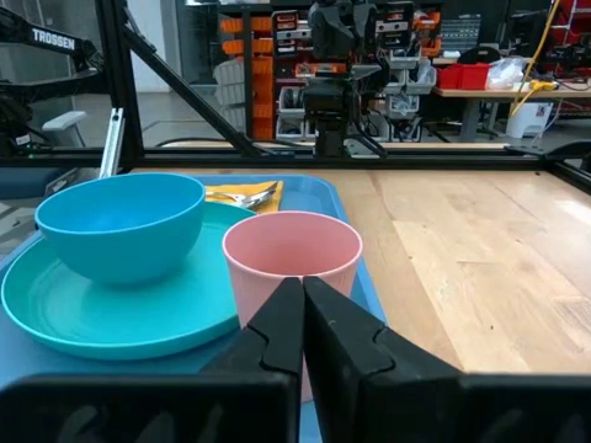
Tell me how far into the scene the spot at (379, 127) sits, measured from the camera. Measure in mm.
2292 millimetres.
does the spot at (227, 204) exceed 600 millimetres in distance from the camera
No.
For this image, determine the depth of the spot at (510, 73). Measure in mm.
2117 millimetres.
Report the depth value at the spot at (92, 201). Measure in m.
0.386 metres.
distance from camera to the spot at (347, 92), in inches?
25.7 inches.
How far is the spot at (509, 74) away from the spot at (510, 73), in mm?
8 millimetres.
